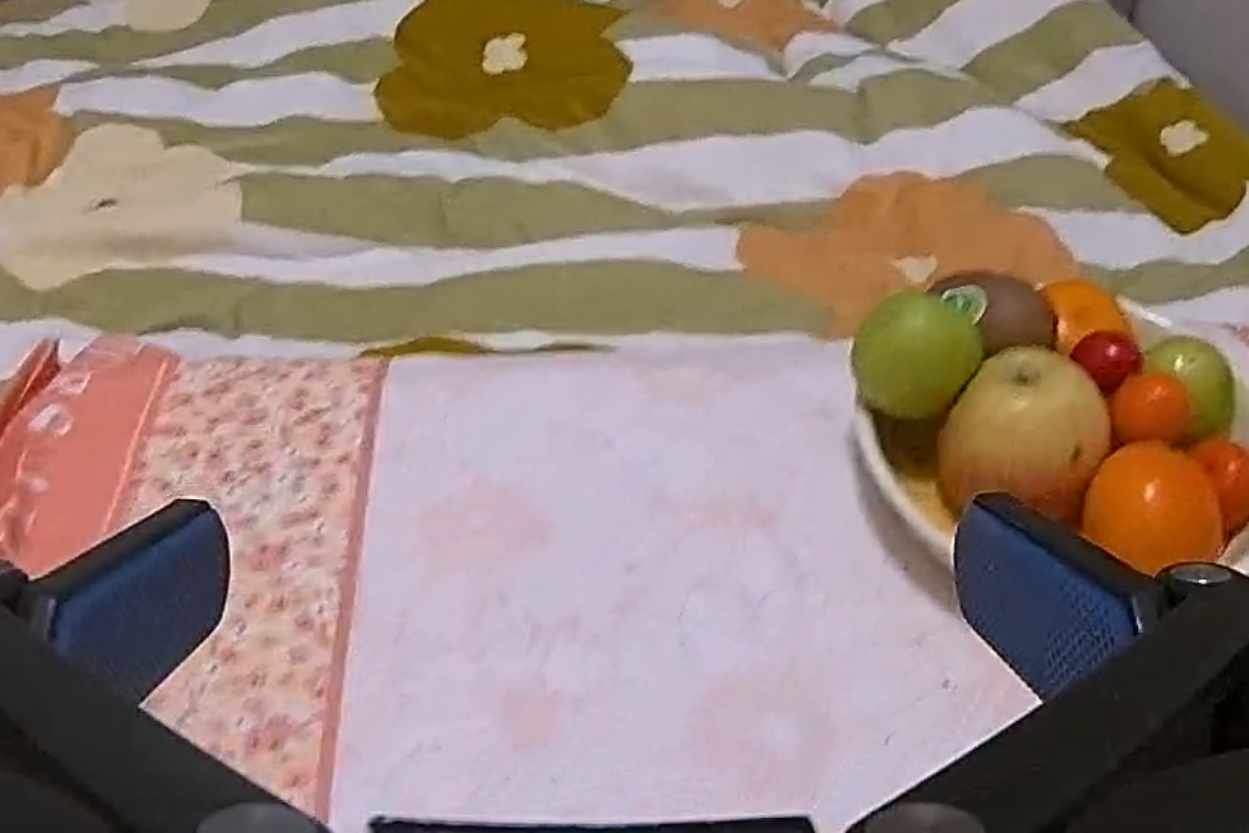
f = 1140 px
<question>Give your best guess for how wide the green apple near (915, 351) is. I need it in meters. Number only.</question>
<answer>0.05</answer>
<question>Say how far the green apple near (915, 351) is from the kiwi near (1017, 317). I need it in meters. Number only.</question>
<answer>0.06</answer>
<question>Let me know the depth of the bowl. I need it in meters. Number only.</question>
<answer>0.47</answer>
